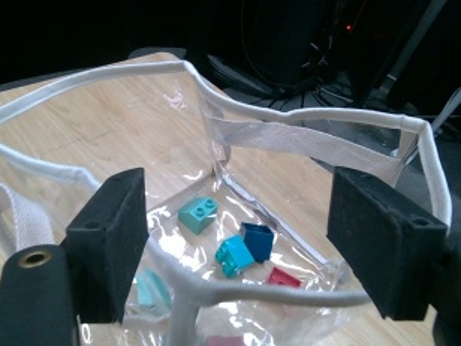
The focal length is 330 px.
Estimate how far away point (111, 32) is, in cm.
145.2
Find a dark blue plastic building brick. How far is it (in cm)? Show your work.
Location: (258, 237)
Opposite edges: (256, 225), (256, 261)
Apparent size = 261 - 225 = 36 px
Real size: about 3.7 cm
Depth = focal length * real size / apparent size = 330 * 3.7 / 36 = 33.9 cm
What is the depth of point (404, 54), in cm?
177.3
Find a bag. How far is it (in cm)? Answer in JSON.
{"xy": [244, 155], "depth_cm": 46.5}
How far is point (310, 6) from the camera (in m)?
1.385
